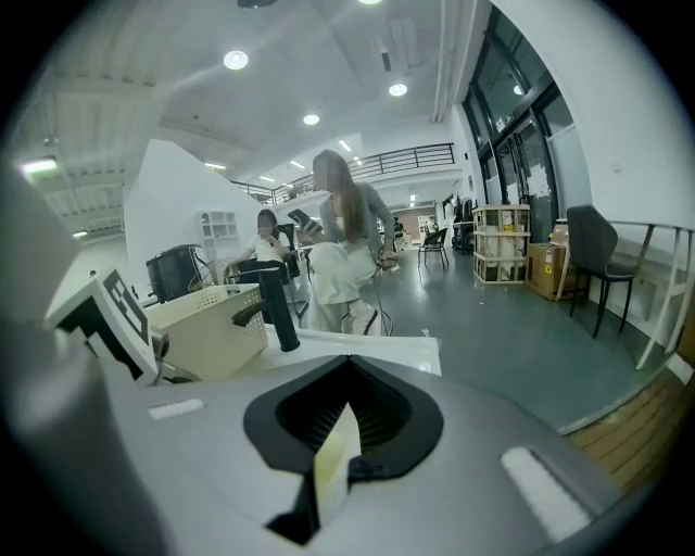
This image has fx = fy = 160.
<question>Which has the lower depth value, the point at 219,223 or the point at 393,352?</question>
<answer>The point at 393,352</answer>
<question>Which lies at a shorter distance from the camera: the point at 286,203 or the point at 212,227?</question>
<answer>The point at 212,227</answer>
<question>does the point at 456,179 sit closer to the lens than the point at 210,178 does
True or false?</question>
<answer>False</answer>
